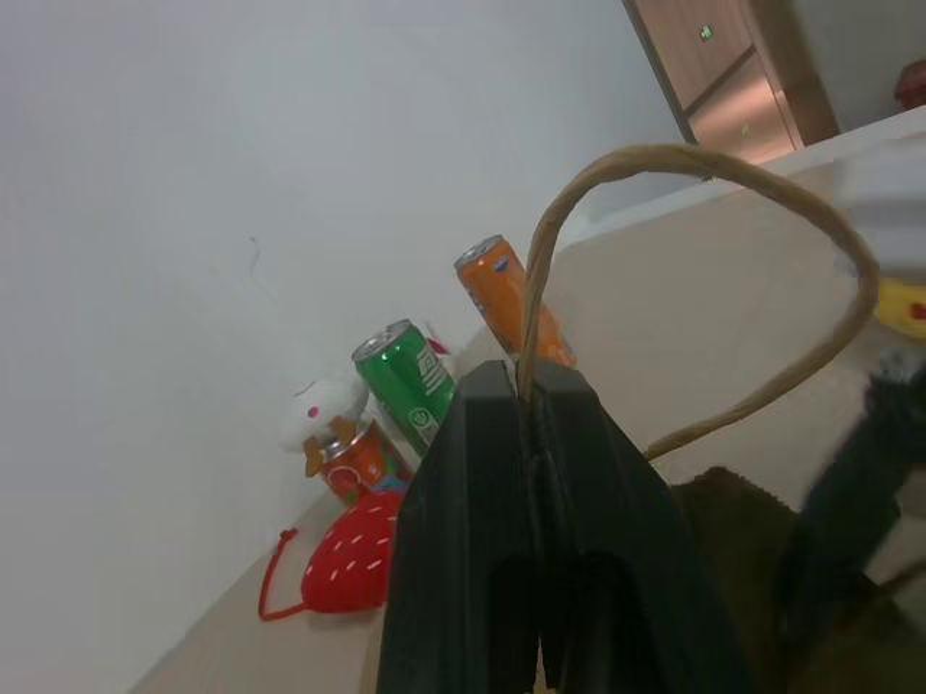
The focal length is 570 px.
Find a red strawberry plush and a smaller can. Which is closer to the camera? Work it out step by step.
Red strawberry plush: pixel (345, 577), depth ≈ 37.8 cm
Smaller can: pixel (368, 466), depth ≈ 45.3 cm
Compare the depths: 37.8 < 45.3
Closer to the camera: red strawberry plush
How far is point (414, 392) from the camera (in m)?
0.420
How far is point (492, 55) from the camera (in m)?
0.858
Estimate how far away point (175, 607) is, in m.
0.511
